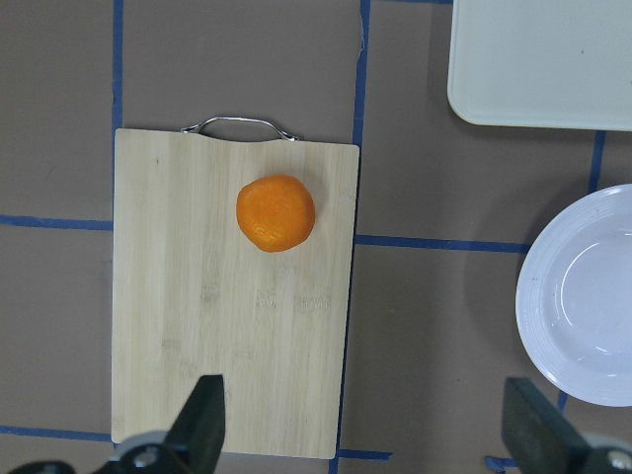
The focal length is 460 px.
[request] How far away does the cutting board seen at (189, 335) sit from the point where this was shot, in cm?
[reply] Around 47.7 cm.
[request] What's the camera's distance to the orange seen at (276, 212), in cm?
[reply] Around 40.8 cm.
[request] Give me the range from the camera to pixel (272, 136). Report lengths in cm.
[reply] Around 46.1 cm.
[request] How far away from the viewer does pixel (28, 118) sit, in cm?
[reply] Around 46.2 cm.
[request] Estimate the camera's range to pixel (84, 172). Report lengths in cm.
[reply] Around 46.8 cm.
